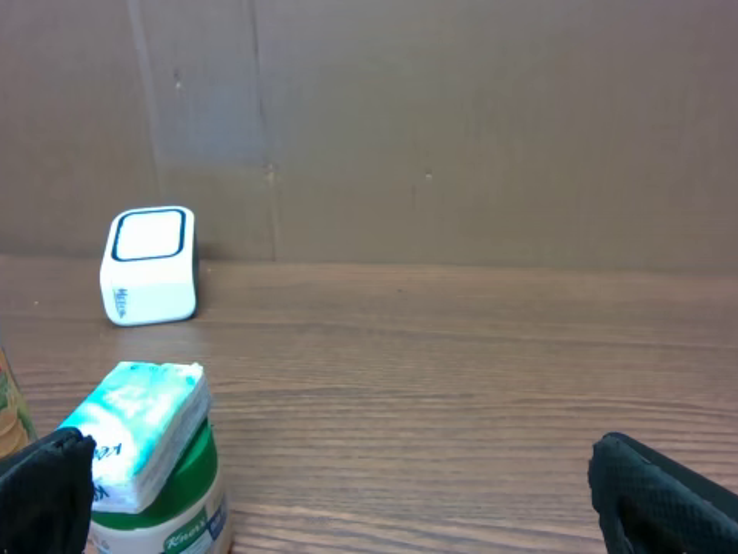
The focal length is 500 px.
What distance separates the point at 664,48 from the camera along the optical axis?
1.656ft

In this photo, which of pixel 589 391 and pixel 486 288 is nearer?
pixel 589 391

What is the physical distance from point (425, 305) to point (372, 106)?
23.0 cm

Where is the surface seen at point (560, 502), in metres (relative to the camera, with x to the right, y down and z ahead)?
(0.117, 0.138, 0.308)

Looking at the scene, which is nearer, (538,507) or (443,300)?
(538,507)

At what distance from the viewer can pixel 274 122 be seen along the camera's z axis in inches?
22.79

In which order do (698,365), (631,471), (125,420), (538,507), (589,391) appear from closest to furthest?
(631,471) → (125,420) → (538,507) → (589,391) → (698,365)

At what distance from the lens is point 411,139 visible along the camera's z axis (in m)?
0.57

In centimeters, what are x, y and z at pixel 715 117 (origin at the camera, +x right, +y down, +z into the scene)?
(36.3, -16.7, 52.8)

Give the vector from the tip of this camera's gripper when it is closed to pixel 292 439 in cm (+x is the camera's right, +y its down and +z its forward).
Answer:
(-5.2, 8.2, 26.3)

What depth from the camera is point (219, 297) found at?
0.56 m

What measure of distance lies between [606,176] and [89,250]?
67.3 centimetres

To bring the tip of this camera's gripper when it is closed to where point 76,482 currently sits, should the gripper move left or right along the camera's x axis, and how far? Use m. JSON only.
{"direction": "left", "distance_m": 0.047}

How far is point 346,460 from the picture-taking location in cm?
33.9

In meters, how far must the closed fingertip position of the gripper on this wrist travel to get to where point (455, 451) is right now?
0.27

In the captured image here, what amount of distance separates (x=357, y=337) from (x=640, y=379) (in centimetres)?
24.6

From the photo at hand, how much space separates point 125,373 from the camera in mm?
246

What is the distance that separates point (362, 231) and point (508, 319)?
0.21 m

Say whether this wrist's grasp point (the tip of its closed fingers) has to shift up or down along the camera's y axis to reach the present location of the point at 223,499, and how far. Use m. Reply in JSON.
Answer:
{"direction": "down", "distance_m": 0.085}

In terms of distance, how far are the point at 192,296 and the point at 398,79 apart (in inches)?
12.58

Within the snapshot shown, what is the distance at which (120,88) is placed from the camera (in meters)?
0.58

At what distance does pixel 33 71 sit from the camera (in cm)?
58.2

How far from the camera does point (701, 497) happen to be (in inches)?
2.77

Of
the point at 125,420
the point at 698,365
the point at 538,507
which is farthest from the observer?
the point at 698,365

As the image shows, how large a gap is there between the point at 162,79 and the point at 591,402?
557mm

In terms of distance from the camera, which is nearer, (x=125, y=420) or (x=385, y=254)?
(x=125, y=420)

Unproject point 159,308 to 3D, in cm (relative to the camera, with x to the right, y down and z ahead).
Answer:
(-21.2, 3.2, 49.6)
